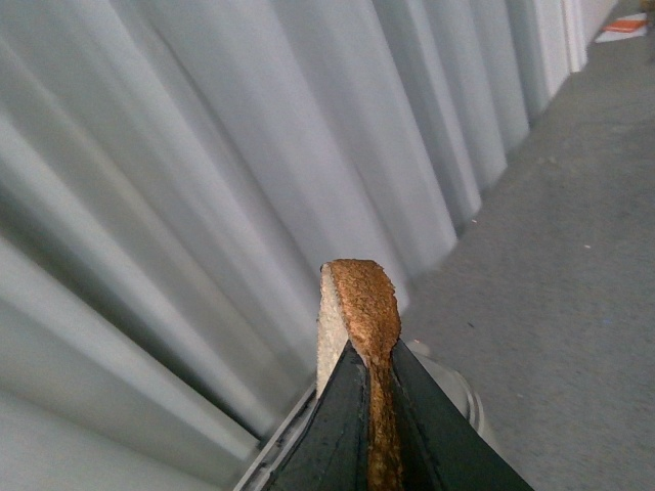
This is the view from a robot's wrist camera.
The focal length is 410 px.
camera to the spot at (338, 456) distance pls 6.2 cm
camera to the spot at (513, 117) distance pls 80.0 cm
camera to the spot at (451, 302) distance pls 60.8 cm
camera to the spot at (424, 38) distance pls 56.4 cm
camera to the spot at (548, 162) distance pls 75.6 cm
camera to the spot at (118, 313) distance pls 36.4 cm
